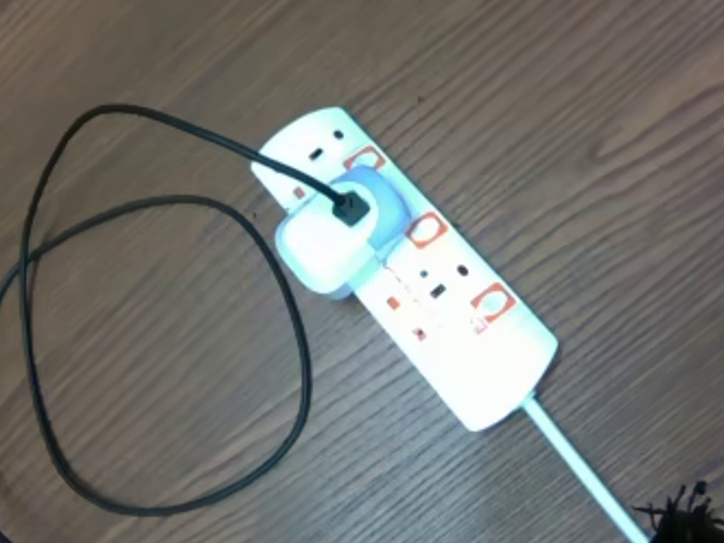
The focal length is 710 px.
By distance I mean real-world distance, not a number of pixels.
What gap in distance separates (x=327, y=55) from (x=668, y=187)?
218 mm

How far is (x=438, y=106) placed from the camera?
435mm

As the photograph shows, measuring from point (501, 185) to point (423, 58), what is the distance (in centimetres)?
9.6

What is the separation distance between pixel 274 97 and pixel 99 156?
13.0cm

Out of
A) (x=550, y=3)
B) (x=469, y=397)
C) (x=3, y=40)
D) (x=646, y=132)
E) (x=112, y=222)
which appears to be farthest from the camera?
(x=3, y=40)

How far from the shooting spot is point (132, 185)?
47.0cm

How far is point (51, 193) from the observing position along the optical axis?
48.3 centimetres

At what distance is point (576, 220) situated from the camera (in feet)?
1.327

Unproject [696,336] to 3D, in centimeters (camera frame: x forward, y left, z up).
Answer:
(38.0, -17.2, -3.4)

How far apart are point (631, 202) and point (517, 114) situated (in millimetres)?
81

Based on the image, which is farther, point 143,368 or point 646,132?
point 143,368

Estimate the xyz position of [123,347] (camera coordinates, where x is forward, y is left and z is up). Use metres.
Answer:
(0.447, 0.154, -0.049)

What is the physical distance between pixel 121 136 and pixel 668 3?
34.9cm

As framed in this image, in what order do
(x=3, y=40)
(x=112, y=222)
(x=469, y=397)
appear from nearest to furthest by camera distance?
(x=469, y=397), (x=112, y=222), (x=3, y=40)

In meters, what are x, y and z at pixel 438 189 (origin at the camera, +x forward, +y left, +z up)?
(0.425, -0.044, 0.048)

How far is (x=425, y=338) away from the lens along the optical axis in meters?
0.384

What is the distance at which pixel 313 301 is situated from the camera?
42.7cm

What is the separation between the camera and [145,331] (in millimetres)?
447

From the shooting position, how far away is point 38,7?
519mm

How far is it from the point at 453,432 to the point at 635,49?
239 mm

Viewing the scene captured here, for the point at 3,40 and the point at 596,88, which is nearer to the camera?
the point at 596,88

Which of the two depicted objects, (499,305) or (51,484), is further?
(51,484)

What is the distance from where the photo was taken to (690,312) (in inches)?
15.08
